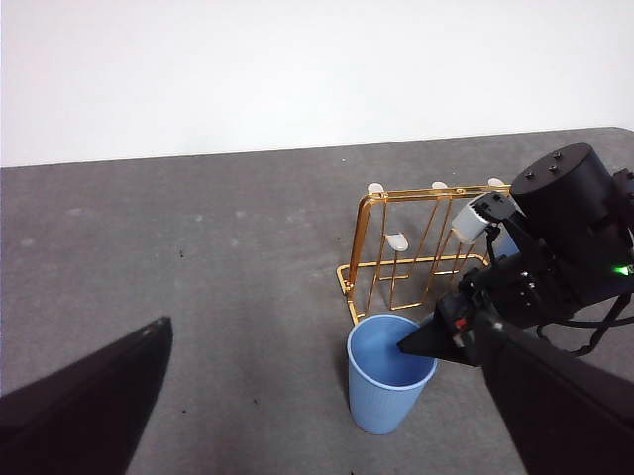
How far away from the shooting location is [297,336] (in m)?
0.555

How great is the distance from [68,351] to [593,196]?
542 millimetres

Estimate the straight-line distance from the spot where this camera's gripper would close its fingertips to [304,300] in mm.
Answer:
472

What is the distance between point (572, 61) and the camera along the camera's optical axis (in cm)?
92.3

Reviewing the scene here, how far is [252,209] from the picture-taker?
74.6 centimetres

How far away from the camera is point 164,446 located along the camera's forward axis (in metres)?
0.445

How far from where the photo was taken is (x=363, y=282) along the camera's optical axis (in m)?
0.634

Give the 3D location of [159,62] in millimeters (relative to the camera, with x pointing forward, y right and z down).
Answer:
(739, -269, -287)

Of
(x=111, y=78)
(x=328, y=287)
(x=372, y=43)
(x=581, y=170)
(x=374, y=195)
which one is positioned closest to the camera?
(x=581, y=170)

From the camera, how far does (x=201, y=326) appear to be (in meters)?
0.557

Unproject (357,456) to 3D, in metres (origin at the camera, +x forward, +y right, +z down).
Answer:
(0.451, 0.032, 0.218)

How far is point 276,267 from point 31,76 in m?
0.493

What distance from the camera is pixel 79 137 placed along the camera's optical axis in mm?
788

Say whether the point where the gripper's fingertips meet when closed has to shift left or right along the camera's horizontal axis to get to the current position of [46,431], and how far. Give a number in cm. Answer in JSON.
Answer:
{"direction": "left", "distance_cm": 4.9}

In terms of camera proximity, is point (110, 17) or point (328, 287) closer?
point (328, 287)

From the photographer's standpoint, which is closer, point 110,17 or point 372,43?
point 110,17

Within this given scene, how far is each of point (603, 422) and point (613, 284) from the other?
28.5 centimetres

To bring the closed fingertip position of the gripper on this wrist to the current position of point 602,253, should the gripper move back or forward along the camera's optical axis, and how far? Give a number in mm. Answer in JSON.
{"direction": "forward", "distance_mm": 182}

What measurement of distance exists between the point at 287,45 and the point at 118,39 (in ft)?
0.873

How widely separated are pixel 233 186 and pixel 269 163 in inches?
3.96

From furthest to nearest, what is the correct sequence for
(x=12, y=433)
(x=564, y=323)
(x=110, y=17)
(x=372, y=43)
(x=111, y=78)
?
1. (x=372, y=43)
2. (x=111, y=78)
3. (x=110, y=17)
4. (x=564, y=323)
5. (x=12, y=433)

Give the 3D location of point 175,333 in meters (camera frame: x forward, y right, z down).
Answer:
(0.547, -0.180, 0.116)

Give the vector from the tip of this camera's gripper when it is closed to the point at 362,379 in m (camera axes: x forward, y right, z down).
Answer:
(0.264, 0.033, 0.098)

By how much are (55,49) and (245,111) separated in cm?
30.4

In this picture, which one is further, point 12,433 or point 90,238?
point 90,238

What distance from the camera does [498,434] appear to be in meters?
0.476

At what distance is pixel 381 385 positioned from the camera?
381 millimetres
